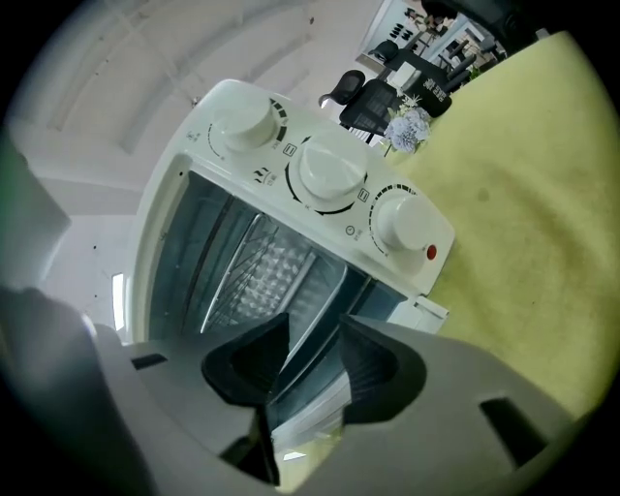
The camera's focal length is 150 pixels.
Tell which is farther away: the point at (x=344, y=230) or the point at (x=234, y=312). Use a full sentence.
Answer:
Between the point at (x=234, y=312) and the point at (x=344, y=230), the one that lies farther from the camera is the point at (x=234, y=312).
What's the camera depth reading for the point at (x=299, y=186)? Use a full sentence.
Answer:
By my estimate, the point at (x=299, y=186) is 0.084 m from the camera.
distance from camera to the dimpled baking tray at (x=282, y=275)? Use a full sentence.
Answer:
The dimpled baking tray at (x=282, y=275) sits 0.347 m from the camera.
The point at (x=234, y=312) to the dimpled baking tray at (x=282, y=275), how far? Use a full sentence.
Answer:
The estimated distance from the dimpled baking tray at (x=282, y=275) to the point at (x=234, y=312) is 0.168 m.
